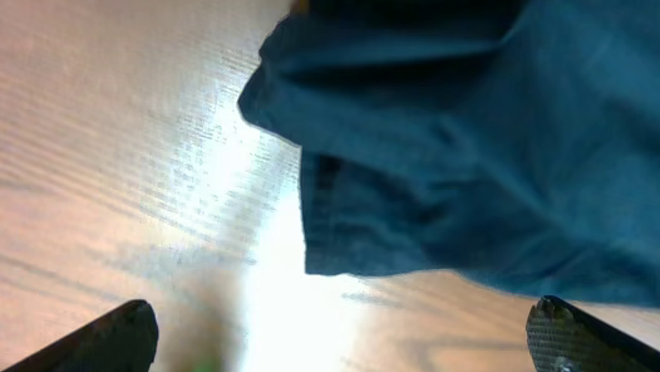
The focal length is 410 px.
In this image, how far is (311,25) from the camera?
199 millimetres

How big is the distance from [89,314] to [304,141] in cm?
21.2

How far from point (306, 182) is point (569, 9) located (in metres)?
0.164

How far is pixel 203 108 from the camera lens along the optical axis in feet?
0.740

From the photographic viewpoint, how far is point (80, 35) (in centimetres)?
20.9

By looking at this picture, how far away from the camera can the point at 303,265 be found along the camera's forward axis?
0.900 ft

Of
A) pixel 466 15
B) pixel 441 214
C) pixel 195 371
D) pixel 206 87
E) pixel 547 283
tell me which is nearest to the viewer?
pixel 466 15

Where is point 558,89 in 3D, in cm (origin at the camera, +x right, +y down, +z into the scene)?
(12.3, -5.2, 21.2)

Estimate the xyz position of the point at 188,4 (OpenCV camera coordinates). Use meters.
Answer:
(-0.070, -0.090, 0.201)

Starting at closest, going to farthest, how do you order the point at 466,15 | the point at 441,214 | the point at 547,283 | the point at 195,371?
1. the point at 466,15
2. the point at 441,214
3. the point at 547,283
4. the point at 195,371

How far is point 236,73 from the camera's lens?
21.6 centimetres

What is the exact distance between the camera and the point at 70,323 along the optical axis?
1.003 feet

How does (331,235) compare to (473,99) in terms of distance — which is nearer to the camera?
(473,99)

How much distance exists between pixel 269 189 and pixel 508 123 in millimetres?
142

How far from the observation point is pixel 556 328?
0.274 feet

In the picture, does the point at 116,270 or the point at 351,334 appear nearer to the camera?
the point at 116,270

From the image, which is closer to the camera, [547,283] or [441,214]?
[441,214]

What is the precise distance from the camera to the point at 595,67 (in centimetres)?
20.5

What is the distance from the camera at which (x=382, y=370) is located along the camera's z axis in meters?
0.321

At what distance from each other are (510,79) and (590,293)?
168mm

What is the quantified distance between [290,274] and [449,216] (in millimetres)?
112

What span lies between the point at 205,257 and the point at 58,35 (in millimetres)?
150

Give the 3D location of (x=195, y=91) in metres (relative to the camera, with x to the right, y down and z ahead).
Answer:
(-0.073, -0.051, 0.221)
